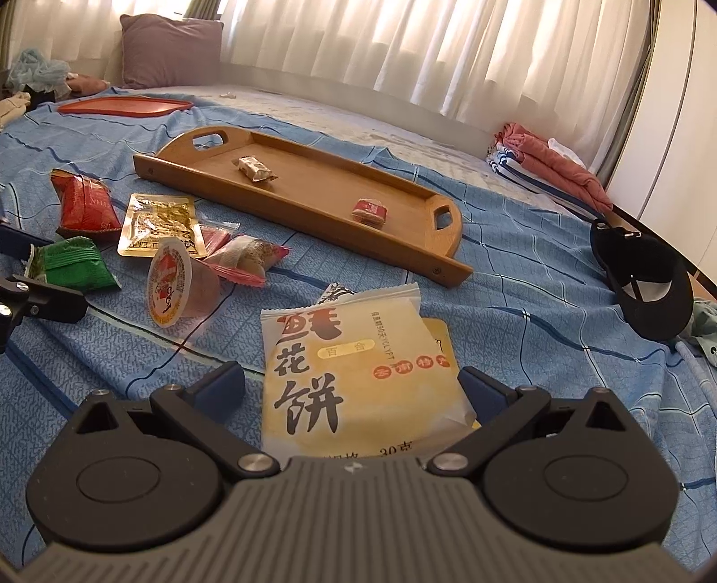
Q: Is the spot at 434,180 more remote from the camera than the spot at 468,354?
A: Yep.
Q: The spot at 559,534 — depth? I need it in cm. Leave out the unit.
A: 3.3
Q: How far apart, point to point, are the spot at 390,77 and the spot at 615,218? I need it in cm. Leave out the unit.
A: 125.1
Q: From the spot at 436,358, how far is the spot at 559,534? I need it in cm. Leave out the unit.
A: 9.9
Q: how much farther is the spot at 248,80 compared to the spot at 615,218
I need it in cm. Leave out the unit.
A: 40.2
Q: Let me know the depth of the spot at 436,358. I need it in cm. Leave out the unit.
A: 13.2
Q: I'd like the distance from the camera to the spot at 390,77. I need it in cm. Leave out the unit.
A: 141.7
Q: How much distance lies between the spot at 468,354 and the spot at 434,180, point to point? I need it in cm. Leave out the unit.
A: 46.8
